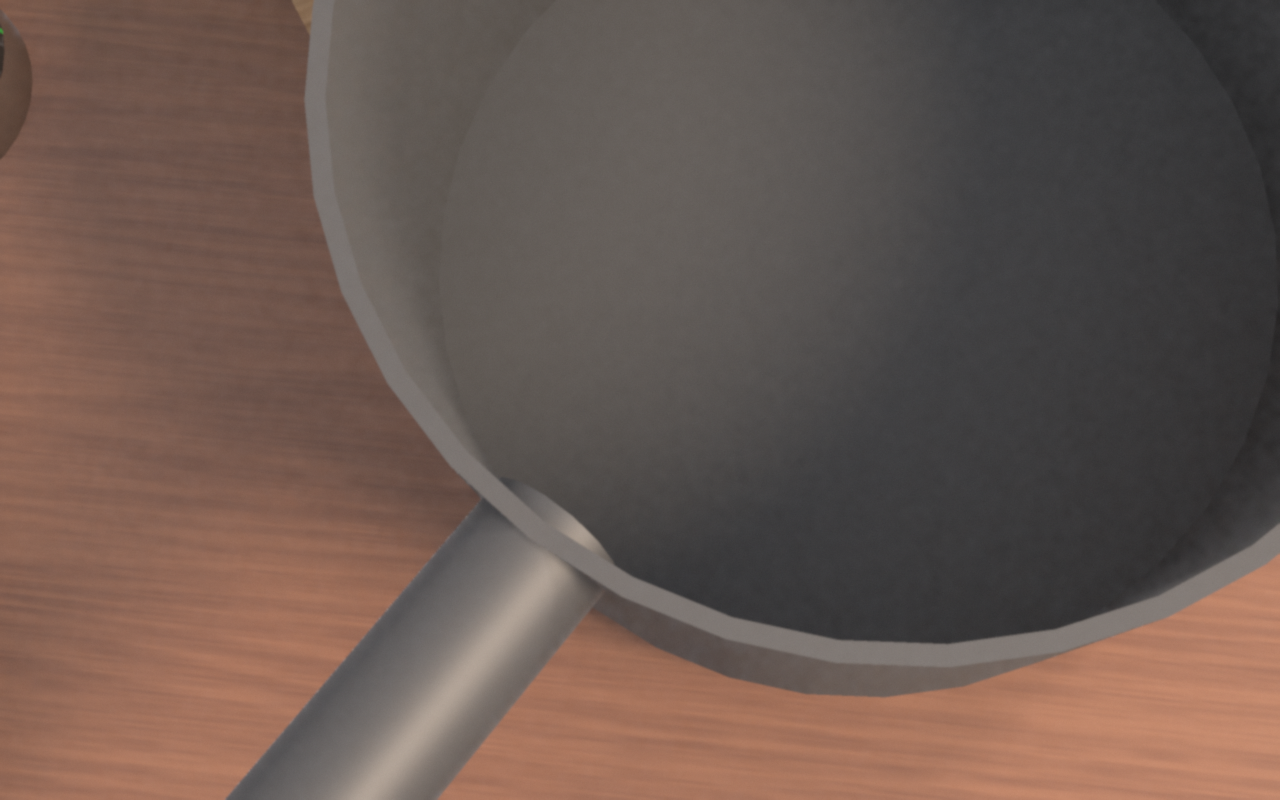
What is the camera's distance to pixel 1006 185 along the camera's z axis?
0.349 meters

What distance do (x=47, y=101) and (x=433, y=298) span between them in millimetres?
94

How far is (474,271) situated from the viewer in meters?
0.350

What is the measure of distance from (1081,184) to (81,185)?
0.196 metres

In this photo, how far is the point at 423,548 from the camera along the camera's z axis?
342mm

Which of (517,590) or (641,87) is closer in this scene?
(517,590)

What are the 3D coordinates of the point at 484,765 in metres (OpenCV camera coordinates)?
(-0.028, 0.067, 0.332)

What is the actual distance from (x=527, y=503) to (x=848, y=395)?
0.109 metres

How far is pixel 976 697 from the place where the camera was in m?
0.331

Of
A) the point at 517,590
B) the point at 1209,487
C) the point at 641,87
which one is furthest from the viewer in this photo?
the point at 641,87

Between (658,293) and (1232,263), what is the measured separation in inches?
4.27

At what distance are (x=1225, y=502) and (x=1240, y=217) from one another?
6.1 centimetres

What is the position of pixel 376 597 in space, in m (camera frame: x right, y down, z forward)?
(-0.049, 0.037, 0.340)

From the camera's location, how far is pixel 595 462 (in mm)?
340

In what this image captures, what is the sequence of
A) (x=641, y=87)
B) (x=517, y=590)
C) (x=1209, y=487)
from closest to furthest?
(x=517, y=590) → (x=1209, y=487) → (x=641, y=87)

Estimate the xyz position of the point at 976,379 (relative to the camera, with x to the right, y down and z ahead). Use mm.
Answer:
(63, -4, 340)

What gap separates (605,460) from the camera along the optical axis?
0.340 meters

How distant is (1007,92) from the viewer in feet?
1.159

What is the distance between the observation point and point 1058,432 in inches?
13.29

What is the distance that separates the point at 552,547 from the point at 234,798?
0.171ft

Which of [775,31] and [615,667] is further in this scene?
[775,31]

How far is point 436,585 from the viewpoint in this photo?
0.800 feet
